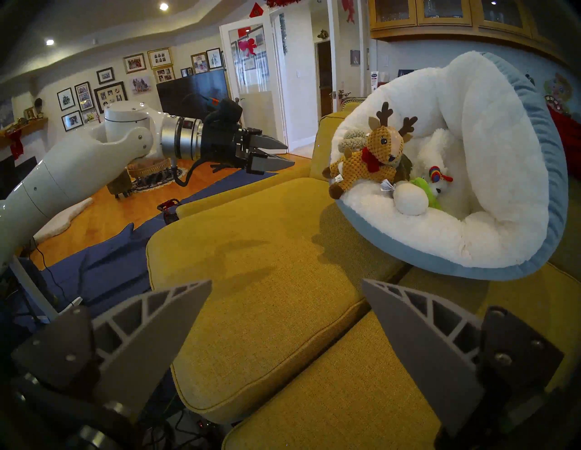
| range the white llama @ <435, 150> to pixel <169, 139> | 521 mm. |
| range pixel <386, 359> to pixel <477, 106> | 419 mm. |
| range pixel <158, 268> to pixel <282, 29> | 3684 mm. |
| range pixel <82, 248> to pixel <228, 46> | 3298 mm. |
| the white llama @ <435, 150> depth estimate | 433 mm. |
| range to pixel <282, 29> | 2787 mm. |
| estimated depth of pixel <169, 139> | 352 mm. |
